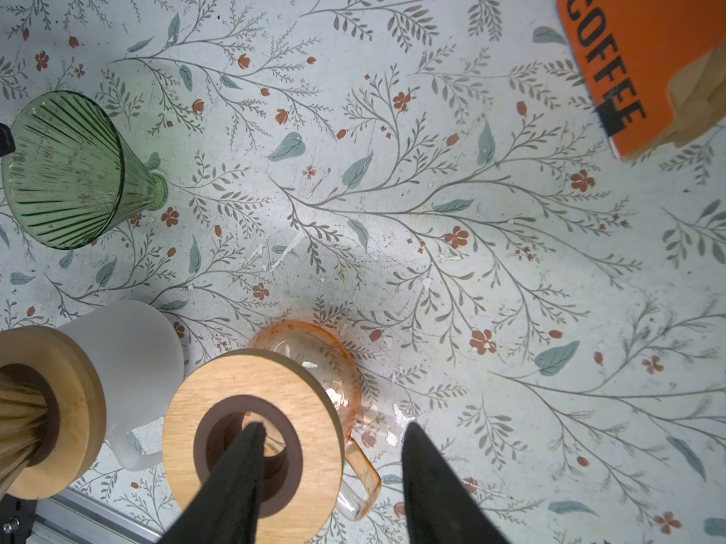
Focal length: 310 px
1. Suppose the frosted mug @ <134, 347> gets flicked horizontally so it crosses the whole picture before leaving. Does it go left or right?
Right.
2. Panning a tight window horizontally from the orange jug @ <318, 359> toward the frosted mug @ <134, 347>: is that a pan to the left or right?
Left.
